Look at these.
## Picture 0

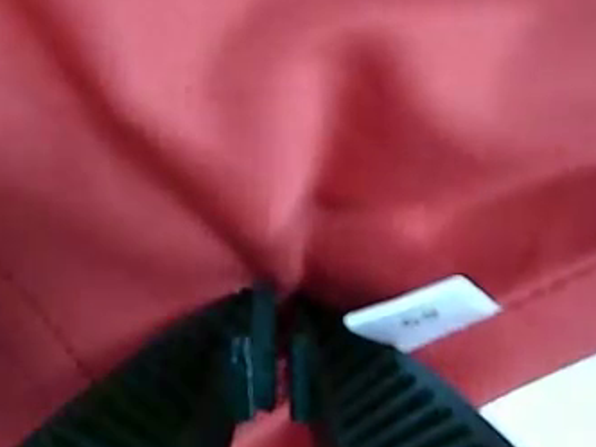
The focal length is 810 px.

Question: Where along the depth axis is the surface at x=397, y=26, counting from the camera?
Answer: Approx. 11.1 cm.

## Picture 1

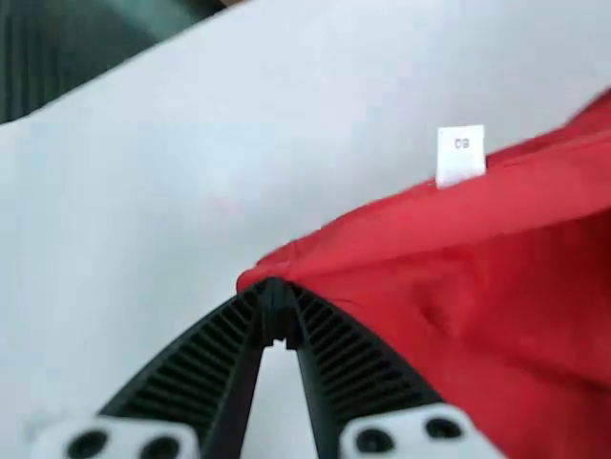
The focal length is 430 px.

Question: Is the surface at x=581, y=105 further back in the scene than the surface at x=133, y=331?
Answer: No.

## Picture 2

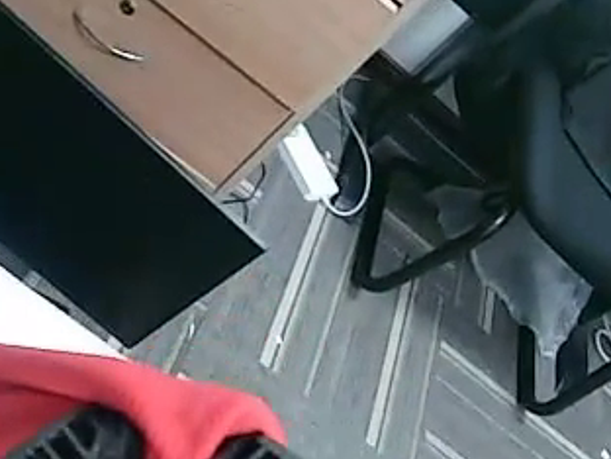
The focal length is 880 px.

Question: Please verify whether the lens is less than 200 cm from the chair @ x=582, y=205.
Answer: Yes.

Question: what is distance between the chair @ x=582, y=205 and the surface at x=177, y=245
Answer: Approx. 72.7 cm.

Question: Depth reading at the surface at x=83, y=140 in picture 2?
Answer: Approx. 99.3 cm.

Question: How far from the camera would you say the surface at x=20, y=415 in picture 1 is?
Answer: Approx. 37.6 cm.

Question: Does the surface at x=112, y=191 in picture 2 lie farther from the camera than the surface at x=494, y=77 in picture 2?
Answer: No.

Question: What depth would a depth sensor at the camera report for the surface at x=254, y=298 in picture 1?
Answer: Approx. 12.5 cm.

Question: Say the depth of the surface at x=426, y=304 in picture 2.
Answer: Approx. 177.1 cm.

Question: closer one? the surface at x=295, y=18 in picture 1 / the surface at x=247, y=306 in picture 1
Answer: The surface at x=247, y=306 in picture 1.

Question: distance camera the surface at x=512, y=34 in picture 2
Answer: Approx. 175.7 cm.

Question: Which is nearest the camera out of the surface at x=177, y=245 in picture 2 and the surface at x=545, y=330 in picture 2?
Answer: The surface at x=177, y=245 in picture 2.

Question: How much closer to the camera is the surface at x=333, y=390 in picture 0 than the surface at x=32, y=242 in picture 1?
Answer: 29.7 cm.

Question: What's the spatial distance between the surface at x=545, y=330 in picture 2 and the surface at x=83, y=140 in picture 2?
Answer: Approx. 123.8 cm.

